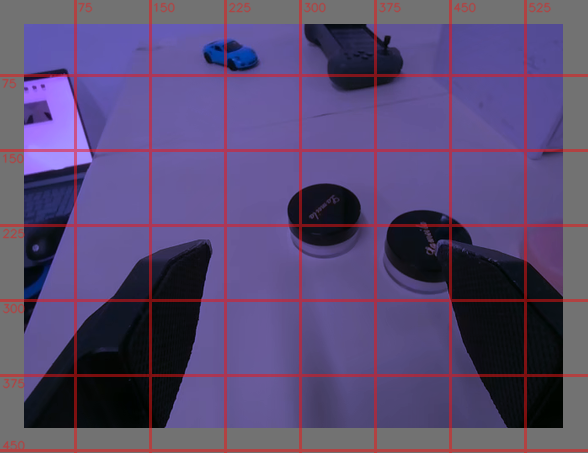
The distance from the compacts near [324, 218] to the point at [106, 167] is ten inches.
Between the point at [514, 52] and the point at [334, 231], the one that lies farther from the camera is the point at [514, 52].
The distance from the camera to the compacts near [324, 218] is nine inches.
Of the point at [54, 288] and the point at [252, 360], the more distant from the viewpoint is the point at [54, 288].
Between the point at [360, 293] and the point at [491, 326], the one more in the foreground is the point at [491, 326].
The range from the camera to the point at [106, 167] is thirteen inches.
